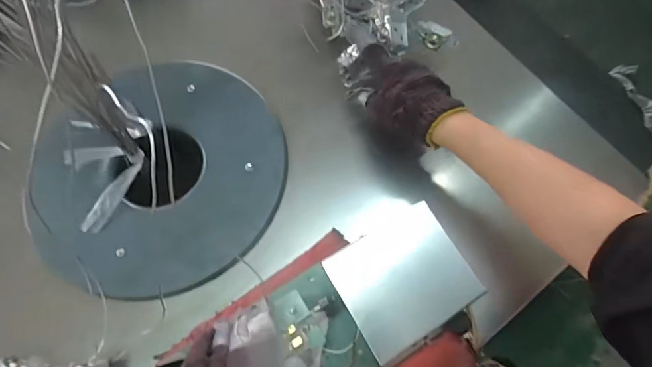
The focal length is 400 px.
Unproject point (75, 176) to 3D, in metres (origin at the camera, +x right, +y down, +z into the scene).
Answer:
(-0.285, -0.010, 0.486)

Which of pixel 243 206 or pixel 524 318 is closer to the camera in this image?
pixel 243 206

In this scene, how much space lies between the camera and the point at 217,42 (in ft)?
2.568

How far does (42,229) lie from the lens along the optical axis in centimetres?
51.5

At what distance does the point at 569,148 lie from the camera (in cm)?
58.6

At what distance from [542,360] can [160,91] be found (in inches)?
52.48

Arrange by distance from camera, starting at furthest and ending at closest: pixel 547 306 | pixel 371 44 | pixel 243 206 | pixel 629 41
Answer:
1. pixel 547 306
2. pixel 629 41
3. pixel 243 206
4. pixel 371 44

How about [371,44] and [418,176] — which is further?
[418,176]

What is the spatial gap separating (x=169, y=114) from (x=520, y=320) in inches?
48.85

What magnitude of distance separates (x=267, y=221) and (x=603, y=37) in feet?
3.191

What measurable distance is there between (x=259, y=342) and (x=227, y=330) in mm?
54

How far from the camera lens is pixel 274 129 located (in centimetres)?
53.9

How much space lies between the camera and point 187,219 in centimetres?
52.0

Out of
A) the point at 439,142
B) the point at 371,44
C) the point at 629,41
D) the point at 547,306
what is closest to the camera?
the point at 439,142

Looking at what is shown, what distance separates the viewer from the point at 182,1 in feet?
2.392

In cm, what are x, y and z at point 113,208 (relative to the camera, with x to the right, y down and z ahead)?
(-24.8, 2.8, 49.8)

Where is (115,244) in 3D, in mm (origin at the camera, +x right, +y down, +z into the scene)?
(-245, 71, 499)

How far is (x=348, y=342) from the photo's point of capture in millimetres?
448

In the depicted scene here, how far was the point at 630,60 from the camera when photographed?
0.920 meters

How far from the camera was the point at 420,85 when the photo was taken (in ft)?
1.401

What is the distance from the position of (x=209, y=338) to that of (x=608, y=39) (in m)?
1.100

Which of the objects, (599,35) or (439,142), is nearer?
(439,142)

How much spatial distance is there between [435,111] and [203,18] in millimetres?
541
